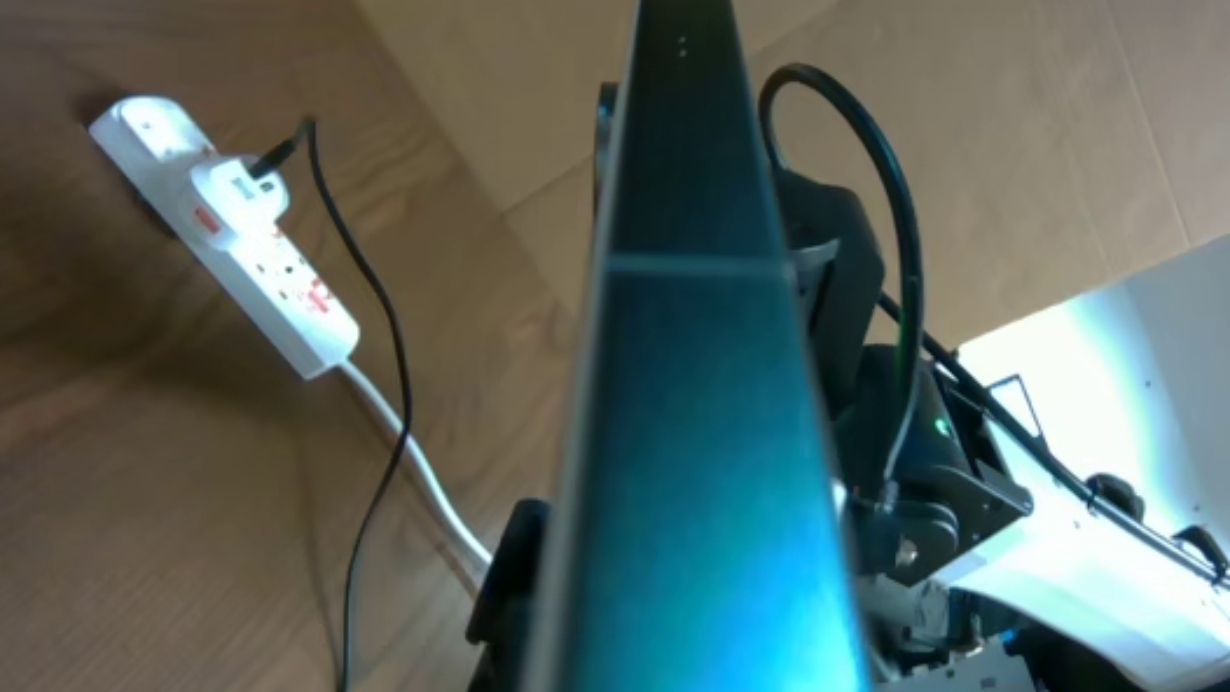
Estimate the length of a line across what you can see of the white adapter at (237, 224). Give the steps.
True span ~ 7.3 cm
Endpoints: (200, 258), (284, 183)
Span in the image = sqrt((284 - 200)**2 + (258 - 183)**2) = 113 px
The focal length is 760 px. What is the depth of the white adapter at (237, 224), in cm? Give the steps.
Depth = focal length * true span / span in the image = 760 * 7.3 / 113 = 49.1 cm
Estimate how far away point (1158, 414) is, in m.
3.58
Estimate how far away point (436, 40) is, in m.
0.84
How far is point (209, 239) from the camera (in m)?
0.48
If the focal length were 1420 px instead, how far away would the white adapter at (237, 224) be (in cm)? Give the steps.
Depth = focal length * true span / span in the image = 1420 * 7.3 / 113 = 91.7 cm
